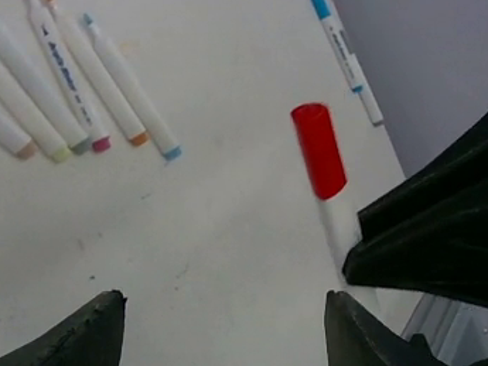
Can you estimate how wide the red cap at x=311, y=117 actually is, in centimetres? Answer: 1.1
What would a ruler say the red cap at x=311, y=117 is, lengthwise, in centimetres? Answer: 3.1
